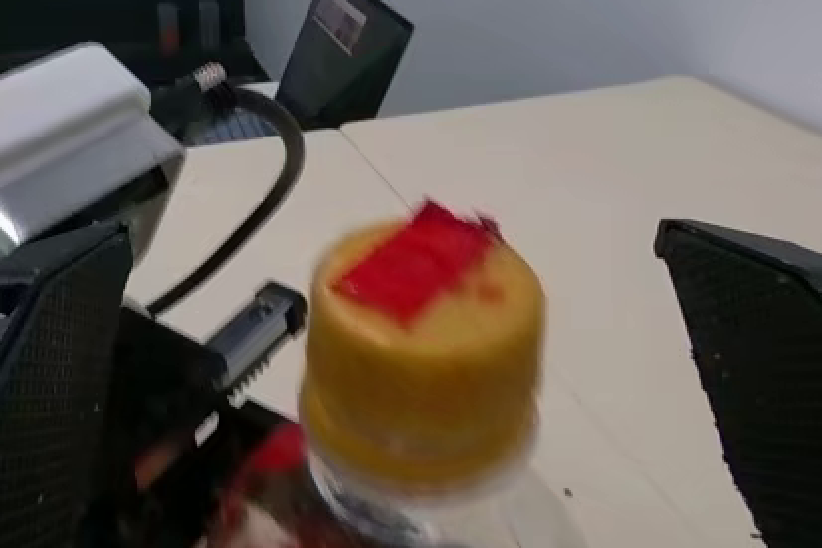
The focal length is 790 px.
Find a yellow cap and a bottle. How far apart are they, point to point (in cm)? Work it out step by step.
Yellow cap: pixel (420, 403), depth ≈ 8.7 cm
Bottle: pixel (438, 343), depth ≈ 8.9 cm
Offset in the image plane ≈ 0.7 cm
Depth offset = 8.9 - 8.7 = 0.2 cm
Total distance = sqrt(offset in the image plane^2 + depth offset^2) = sqrt(0.7^2 + 0.2^2) = 0.7 cm
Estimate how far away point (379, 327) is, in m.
0.088
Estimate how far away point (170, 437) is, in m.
0.139
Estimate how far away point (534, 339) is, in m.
0.093
